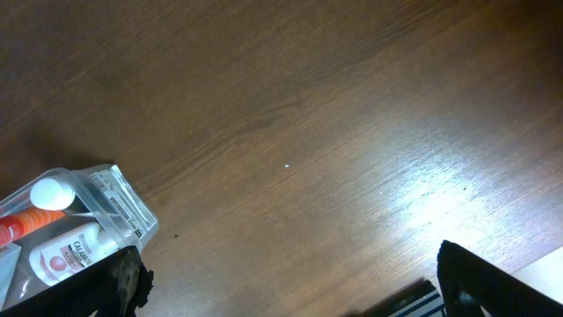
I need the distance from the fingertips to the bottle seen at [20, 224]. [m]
I'd put it at 0.347 m.
